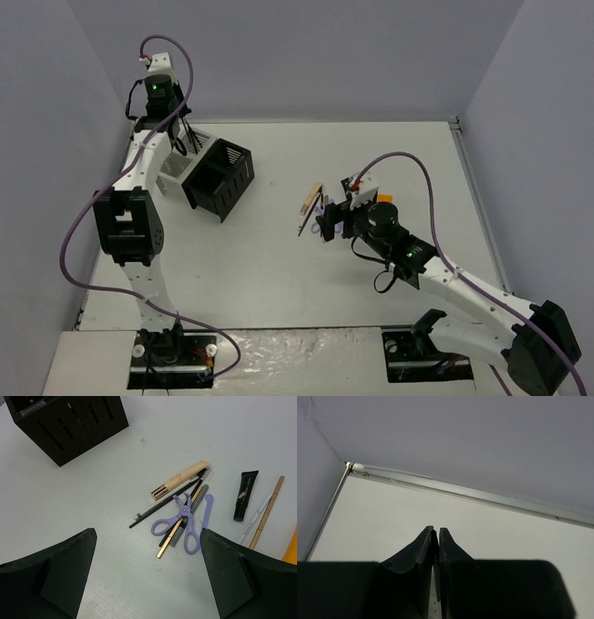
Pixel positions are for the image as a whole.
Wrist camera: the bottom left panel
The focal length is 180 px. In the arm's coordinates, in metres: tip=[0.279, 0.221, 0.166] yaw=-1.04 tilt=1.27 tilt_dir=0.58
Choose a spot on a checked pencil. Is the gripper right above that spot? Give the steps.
Checked pencil: pixel (199, 495)
Where the gripper would land: (163, 560)
Gap right in the image ≈ 0.069 m
Gap up in the image ≈ 0.109 m
Image right, in the arm's axes = (cos(yaw), sin(yaw)) = (cos(-1.04), sin(-1.04)) = (0.506, -0.862)
Image up, in the arm's axes = (-sin(yaw), cos(yaw)) = (0.862, 0.506)
Move = gap right × image right + gap up × image up = 0.069 × (0.506, -0.862) + 0.109 × (0.862, 0.506) = (0.129, -0.004) m
Goal = tip + move = (0.279, 0.221) + (0.129, -0.004) = (0.408, 0.217) m
Distance to move = √(0.129² + (-0.004)²) = 0.129 m
Lined up (within 0.02 m)? 0.129 ≥ 0.02, so no
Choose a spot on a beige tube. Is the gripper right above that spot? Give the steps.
Beige tube: pixel (183, 479)
Where the gripper would land: (163, 560)
Gap right in the image ≈ 0.043 m
Gap up in the image ≈ 0.143 m
Image right, in the arm's axes = (cos(yaw), sin(yaw)) = (cos(-1.04), sin(-1.04)) = (0.506, -0.862)
Image up, in the arm's axes = (-sin(yaw), cos(yaw)) = (0.862, 0.506)
Move = gap right × image right + gap up × image up = 0.043 × (0.506, -0.862) + 0.143 × (0.862, 0.506) = (0.145, 0.035) m
Goal = tip + move = (0.279, 0.221) + (0.145, 0.035) = (0.424, 0.256) m
Distance to move = √(0.145² + 0.035²) = 0.149 m
Lined up (within 0.02 m)? 0.149 ≥ 0.02, so no
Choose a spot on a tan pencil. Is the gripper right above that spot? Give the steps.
Tan pencil: pixel (269, 510)
Where the gripper would land: (163, 560)
Gap right in the image ≈ 0.178 m
Gap up in the image ≈ 0.076 m
Image right, in the arm's axes = (cos(yaw), sin(yaw)) = (cos(-1.04), sin(-1.04)) = (0.506, -0.862)
Image up, in the arm's axes = (-sin(yaw), cos(yaw)) = (0.862, 0.506)
Move = gap right × image right + gap up × image up = 0.178 × (0.506, -0.862) + 0.076 × (0.862, 0.506) = (0.156, -0.115) m
Goal = tip + move = (0.279, 0.221) + (0.156, -0.115) = (0.435, 0.106) m
Distance to move = √(0.156² + (-0.115)²) = 0.194 m
Lined up (within 0.02 m)? 0.194 ≥ 0.02, so no
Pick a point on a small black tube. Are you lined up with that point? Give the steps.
Small black tube: pixel (244, 494)
Where the gripper would land: (163, 560)
Gap right in the image ≈ 0.142 m
Gap up in the image ≈ 0.101 m
Image right, in the arm's axes = (cos(yaw), sin(yaw)) = (cos(-1.04), sin(-1.04)) = (0.506, -0.862)
Image up, in the arm's axes = (-sin(yaw), cos(yaw)) = (0.862, 0.506)
Move = gap right × image right + gap up × image up = 0.142 × (0.506, -0.862) + 0.101 × (0.862, 0.506) = (0.159, -0.071) m
Goal = tip + move = (0.279, 0.221) + (0.159, -0.071) = (0.438, 0.150) m
Distance to move = √(0.159² + (-0.071)²) = 0.174 m
Lined up (within 0.02 m)? 0.174 ≥ 0.02, so no
